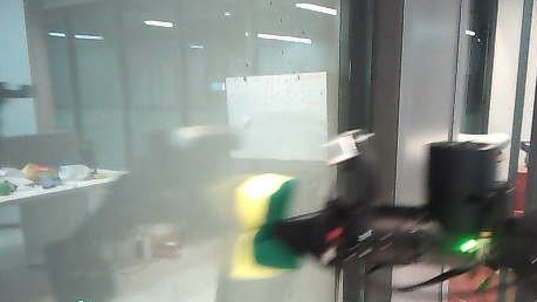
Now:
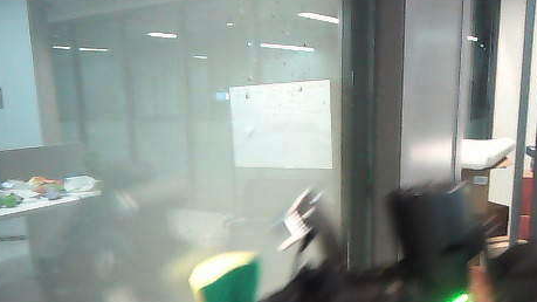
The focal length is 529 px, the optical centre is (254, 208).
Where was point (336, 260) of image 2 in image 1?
moved
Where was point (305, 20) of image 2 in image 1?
[303, 11]
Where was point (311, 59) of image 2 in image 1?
[309, 50]
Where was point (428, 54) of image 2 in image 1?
[426, 47]
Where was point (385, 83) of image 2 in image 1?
[382, 75]
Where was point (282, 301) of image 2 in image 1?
moved
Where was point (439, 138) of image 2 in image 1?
[435, 129]
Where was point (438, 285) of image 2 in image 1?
moved
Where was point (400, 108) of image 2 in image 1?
[397, 100]
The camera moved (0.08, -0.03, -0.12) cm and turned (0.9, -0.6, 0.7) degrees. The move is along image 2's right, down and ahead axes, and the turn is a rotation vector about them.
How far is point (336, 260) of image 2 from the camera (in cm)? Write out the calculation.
Match in image 1: it moved, so can't triangulate
Depth ≈ 45.0 cm
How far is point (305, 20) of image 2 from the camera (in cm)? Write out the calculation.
Match in image 1: (303, 11)
Lens distortion: small
Corrected for the turn = (303, 11) rotated by (-0.9, 0.6, -0.7) degrees = (306, 20)
Shift in x = 306 - 305 = 1 px, too small to triangulate
Depth ≈ 67.2 cm
